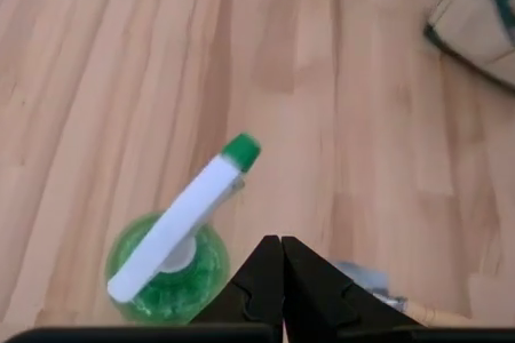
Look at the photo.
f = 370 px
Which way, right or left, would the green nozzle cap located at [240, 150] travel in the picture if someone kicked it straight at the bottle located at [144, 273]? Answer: left
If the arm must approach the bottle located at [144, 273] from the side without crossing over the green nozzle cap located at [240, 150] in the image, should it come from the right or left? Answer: left
